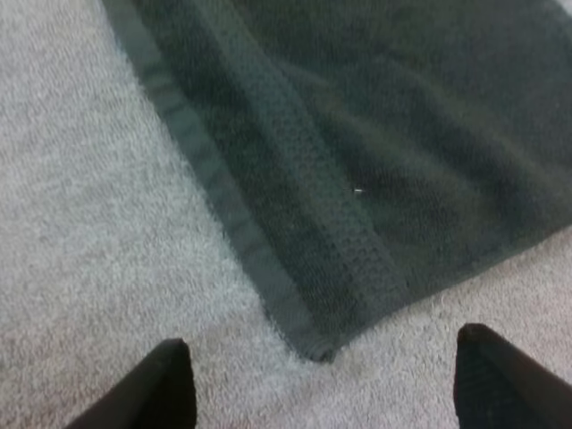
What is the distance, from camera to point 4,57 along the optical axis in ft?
0.837

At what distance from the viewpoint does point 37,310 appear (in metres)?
0.229

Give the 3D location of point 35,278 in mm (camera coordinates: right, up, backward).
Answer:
(-111, -23, -232)

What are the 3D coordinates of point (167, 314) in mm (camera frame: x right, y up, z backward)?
(-56, -39, -237)

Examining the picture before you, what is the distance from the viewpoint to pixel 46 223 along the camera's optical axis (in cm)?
23.9

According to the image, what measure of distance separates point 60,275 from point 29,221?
0.092 feet

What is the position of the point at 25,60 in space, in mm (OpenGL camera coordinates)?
(-128, 77, -258)

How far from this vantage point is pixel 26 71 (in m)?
0.257

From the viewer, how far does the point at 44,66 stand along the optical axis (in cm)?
25.9

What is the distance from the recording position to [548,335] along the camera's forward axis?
0.916 ft

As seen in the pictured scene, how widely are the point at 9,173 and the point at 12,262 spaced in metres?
0.040

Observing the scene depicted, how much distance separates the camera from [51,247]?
23.7 centimetres

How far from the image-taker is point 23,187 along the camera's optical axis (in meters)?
0.241

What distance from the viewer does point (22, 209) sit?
0.783 ft
